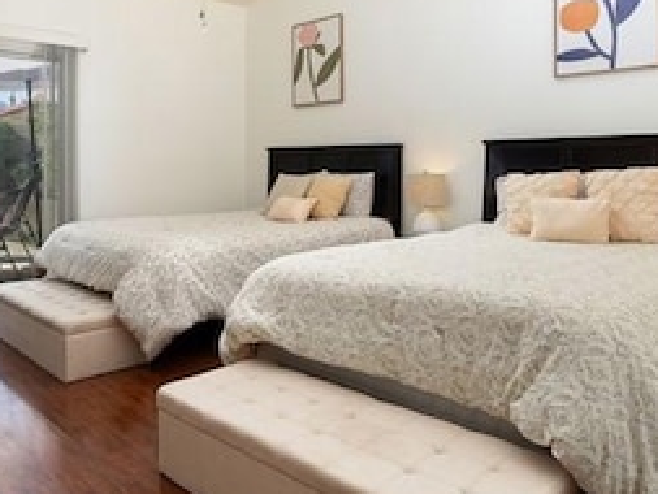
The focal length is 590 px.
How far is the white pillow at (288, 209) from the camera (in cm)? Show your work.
Edges: (267, 208), (312, 210)
Real span ≈ 33.2 cm
Span in pixels = √((312 − 267)² + (210 − 208)²) = 45 px
Depth = focal length × real span / span in pixels = 590 × 33.2 / 45 = 435.3 cm
